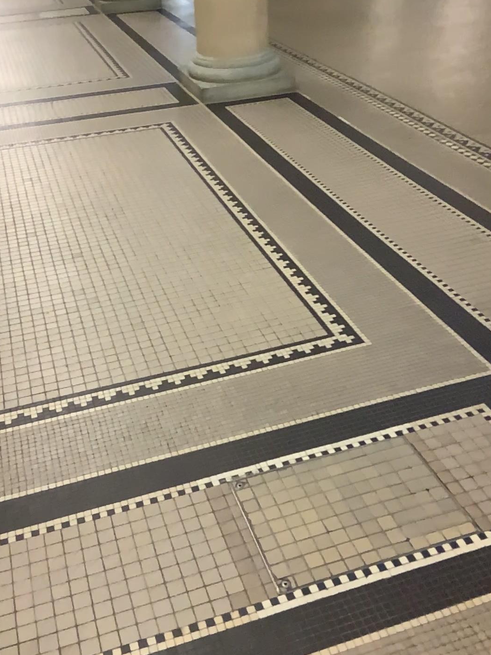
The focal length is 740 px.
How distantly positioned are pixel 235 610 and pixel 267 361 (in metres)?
1.00

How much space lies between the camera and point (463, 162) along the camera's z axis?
13.4 feet

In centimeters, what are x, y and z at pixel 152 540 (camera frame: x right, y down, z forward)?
(-24, 55, 192)

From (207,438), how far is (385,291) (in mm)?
1081

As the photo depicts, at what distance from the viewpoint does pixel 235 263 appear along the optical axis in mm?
3196

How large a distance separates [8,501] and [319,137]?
319 cm

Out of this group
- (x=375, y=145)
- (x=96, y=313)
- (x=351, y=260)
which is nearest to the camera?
(x=96, y=313)

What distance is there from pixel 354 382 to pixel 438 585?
81cm

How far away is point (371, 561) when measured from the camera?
183 cm

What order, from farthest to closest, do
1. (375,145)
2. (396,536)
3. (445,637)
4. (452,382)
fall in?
(375,145)
(452,382)
(396,536)
(445,637)

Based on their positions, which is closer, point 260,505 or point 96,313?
point 260,505

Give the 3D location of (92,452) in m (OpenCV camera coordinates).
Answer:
(-0.46, 0.37, 2.21)

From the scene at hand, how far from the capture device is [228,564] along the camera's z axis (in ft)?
6.05

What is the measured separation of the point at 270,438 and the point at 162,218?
1722mm

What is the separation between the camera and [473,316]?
2728 millimetres

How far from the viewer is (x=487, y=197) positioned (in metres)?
3.69

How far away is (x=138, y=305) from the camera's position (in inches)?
116

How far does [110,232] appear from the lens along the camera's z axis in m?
3.52

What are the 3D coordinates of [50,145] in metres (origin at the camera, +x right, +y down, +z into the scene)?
(-1.23, -1.15, 4.63)

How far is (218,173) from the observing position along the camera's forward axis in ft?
13.5

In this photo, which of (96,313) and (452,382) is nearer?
(452,382)

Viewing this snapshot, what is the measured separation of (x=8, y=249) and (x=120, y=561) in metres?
1.98
